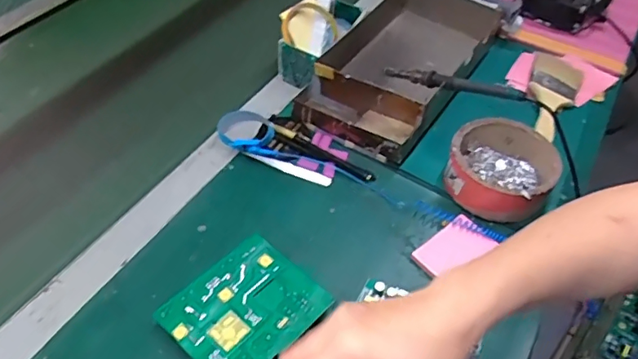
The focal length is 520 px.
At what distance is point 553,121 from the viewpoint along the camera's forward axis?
0.60 meters

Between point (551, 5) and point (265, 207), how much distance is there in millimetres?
631

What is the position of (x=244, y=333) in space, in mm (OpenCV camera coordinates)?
(-69, 142, 477)

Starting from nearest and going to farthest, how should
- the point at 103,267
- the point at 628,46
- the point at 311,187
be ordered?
the point at 103,267
the point at 311,187
the point at 628,46

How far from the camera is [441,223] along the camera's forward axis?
0.59 metres

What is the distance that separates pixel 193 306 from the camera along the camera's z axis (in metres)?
0.49

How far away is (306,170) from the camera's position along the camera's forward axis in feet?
2.06

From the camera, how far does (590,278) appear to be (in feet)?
1.05

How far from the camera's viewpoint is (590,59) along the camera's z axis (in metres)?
0.83

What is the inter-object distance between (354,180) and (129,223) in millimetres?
265

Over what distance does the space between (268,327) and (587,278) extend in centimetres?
27.8

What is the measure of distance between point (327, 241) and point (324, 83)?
224 millimetres

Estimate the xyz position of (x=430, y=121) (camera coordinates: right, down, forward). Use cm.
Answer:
(14.7, -7.7, 68.0)

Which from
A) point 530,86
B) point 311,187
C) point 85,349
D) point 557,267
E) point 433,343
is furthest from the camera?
point 530,86

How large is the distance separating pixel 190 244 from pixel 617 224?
0.41 m

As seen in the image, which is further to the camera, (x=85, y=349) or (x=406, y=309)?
(x=85, y=349)

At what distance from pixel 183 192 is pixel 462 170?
32.3 cm

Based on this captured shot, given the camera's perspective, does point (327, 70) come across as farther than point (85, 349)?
Yes

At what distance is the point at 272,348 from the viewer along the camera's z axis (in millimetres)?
467

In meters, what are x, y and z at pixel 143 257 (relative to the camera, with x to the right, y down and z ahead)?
(-0.185, 0.082, 0.543)

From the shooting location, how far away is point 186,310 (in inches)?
19.20

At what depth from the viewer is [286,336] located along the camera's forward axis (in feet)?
1.55

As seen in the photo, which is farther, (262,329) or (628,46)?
(628,46)
